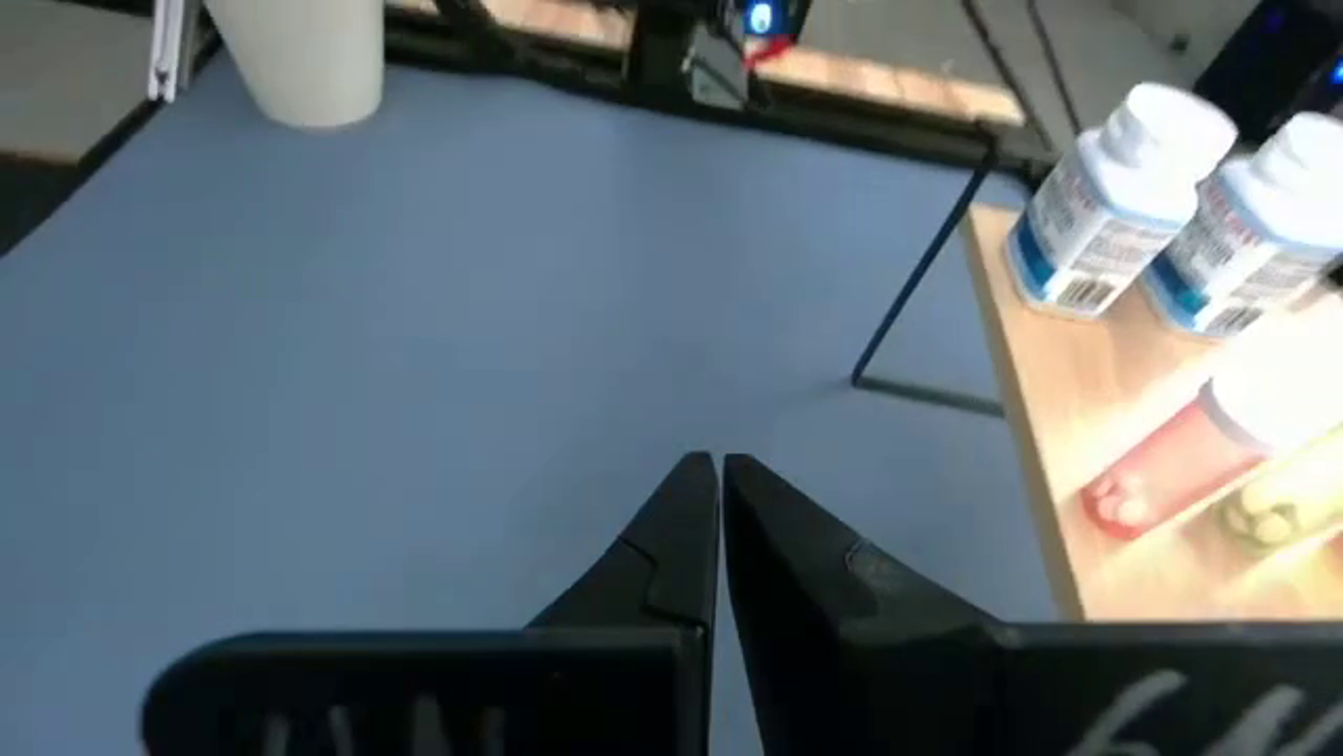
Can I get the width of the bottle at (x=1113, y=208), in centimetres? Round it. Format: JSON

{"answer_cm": 5}

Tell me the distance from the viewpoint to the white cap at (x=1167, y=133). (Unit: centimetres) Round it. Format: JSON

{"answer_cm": 24}

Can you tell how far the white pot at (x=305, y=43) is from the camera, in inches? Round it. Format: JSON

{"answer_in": 18}

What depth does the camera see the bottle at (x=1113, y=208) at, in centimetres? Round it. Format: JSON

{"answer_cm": 25}

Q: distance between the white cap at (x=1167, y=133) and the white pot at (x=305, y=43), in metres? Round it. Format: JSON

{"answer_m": 0.50}

